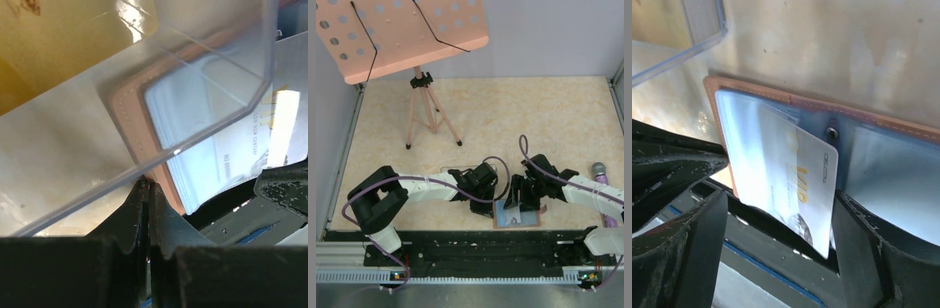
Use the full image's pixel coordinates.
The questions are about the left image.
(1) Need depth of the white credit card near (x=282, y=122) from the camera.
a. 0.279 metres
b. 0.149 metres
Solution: b
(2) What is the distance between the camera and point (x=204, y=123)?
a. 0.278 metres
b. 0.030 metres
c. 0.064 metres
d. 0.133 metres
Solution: d
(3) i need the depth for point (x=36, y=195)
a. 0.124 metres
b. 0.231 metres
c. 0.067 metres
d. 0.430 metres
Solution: a
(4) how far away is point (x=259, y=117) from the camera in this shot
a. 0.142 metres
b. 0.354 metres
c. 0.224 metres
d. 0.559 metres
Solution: a
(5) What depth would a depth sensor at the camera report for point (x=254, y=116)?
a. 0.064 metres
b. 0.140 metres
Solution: b
